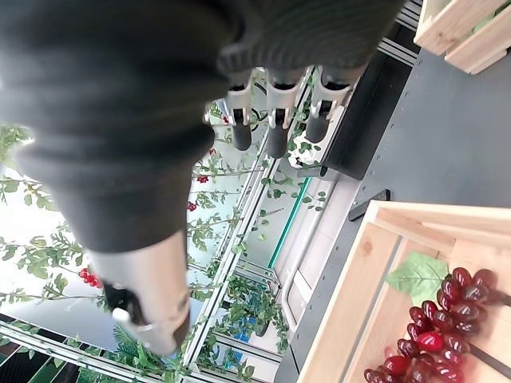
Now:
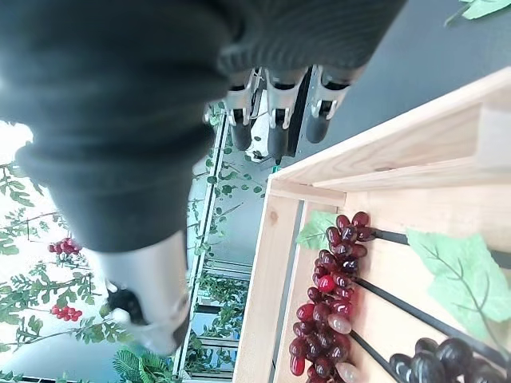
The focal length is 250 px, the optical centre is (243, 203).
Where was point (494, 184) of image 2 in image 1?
out of view
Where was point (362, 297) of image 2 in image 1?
[472, 366]
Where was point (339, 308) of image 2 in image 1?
[442, 371]
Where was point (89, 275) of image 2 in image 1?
hidden
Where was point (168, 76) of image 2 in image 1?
on the gripper
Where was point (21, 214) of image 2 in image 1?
hidden
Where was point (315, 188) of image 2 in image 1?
[424, 228]
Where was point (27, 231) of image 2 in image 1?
hidden
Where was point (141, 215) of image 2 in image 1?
on the gripper
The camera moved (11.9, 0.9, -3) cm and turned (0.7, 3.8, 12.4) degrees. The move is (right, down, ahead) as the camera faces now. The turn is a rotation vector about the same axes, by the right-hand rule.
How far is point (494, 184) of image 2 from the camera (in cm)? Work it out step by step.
Match in image 1: out of view, so can't triangulate
Depth by eye: about 19.4 cm
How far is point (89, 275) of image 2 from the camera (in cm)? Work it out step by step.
Match in image 1: hidden, so can't triangulate
Depth by eye: about 108.4 cm
